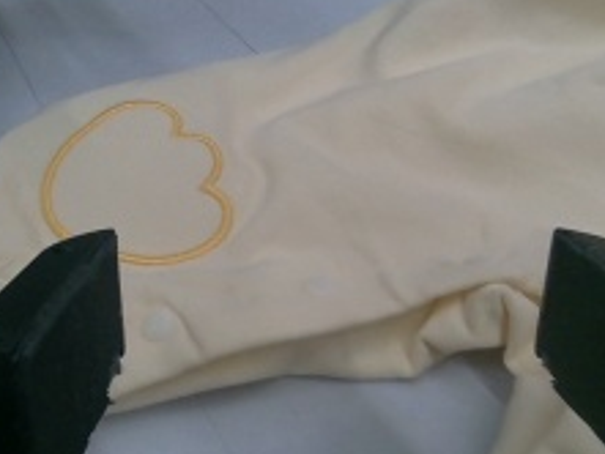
Am I right that point (61, 80) is closer to the camera than the heart located at (135, 184), or not?

Nope

How far back from the lens is point (510, 162)? [m]

0.196 metres

whether point (264, 354) is farther from the viewer than point (214, 162)

Nope

I want to know how far point (149, 192) is from the camera. [m]

0.185 metres

Determine whether point (359, 277) is located at a distance greater than 0.31 metres from the camera.

Nope

Depth of point (384, 310) from the viewer? [m]

0.156 metres

